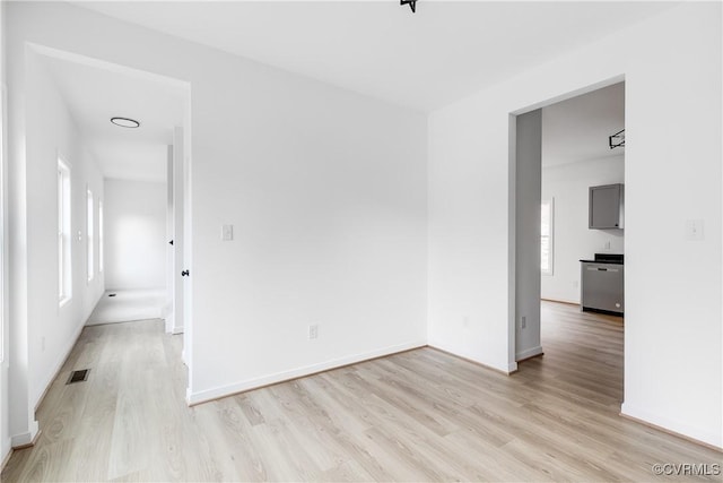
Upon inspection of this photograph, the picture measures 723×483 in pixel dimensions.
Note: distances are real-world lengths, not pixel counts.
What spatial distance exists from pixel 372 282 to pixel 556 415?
72.9 inches

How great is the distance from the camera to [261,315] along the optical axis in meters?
2.91

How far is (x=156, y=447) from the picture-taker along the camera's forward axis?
2.06m

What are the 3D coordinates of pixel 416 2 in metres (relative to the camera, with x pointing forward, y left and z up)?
(2.16, -0.33, 1.43)

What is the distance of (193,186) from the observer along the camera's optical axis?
2.61 metres

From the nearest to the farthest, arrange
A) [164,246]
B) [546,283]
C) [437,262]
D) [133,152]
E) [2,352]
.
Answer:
[2,352]
[437,262]
[133,152]
[546,283]
[164,246]

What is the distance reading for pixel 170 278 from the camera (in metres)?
4.98

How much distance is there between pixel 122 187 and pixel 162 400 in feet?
25.0

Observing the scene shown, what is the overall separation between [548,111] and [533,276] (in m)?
1.86

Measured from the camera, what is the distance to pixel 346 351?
11.2ft

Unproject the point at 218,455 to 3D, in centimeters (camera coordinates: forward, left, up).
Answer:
(200, 79, -119)

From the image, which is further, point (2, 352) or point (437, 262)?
point (437, 262)

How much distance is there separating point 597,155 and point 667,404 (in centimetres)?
502

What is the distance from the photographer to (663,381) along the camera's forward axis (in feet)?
7.36

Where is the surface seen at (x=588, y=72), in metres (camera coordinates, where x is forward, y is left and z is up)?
(2.62, -1.65, 1.22)

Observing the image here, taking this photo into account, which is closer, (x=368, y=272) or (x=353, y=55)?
(x=353, y=55)

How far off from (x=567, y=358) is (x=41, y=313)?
15.2 feet

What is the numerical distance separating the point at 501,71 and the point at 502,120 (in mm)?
409

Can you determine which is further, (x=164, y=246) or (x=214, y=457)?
(x=164, y=246)

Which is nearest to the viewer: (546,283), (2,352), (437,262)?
(2,352)

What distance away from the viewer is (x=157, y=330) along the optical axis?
4.64 metres

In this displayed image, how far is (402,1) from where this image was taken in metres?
2.12

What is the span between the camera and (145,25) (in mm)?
2389
